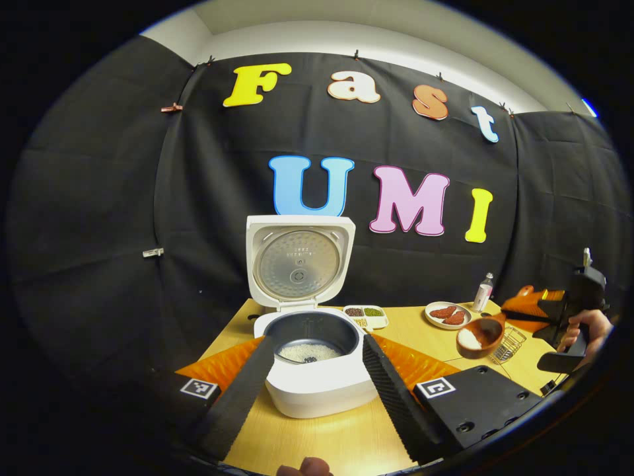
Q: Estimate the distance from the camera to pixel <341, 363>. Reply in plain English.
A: The camera depth at pixel <341, 363> is 11.8 inches.
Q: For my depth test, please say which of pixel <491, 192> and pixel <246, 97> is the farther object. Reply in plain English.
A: Between pixel <491, 192> and pixel <246, 97>, the greater distance from the camera belongs to pixel <491, 192>.
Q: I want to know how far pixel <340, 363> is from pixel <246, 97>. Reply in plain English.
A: The direct distance between pixel <340, 363> and pixel <246, 97> works out to 41.5 inches.
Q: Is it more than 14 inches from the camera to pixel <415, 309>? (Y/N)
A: Y.
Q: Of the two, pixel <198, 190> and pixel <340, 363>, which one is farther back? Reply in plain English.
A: Of pixel <198, 190> and pixel <340, 363>, the one with the larger depth is pixel <198, 190>.
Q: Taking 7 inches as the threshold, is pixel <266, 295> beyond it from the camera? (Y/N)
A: Y.
